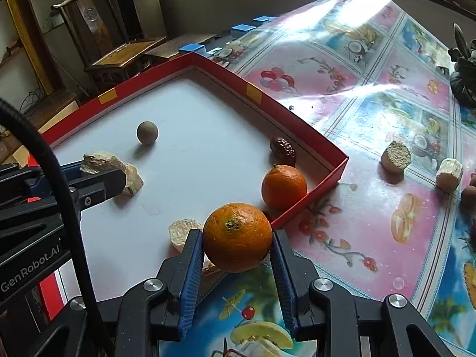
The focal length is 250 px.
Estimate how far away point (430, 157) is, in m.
0.211
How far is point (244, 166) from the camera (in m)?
0.222
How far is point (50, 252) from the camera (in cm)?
7.4
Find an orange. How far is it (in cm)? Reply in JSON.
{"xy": [236, 236], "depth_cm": 10.8}
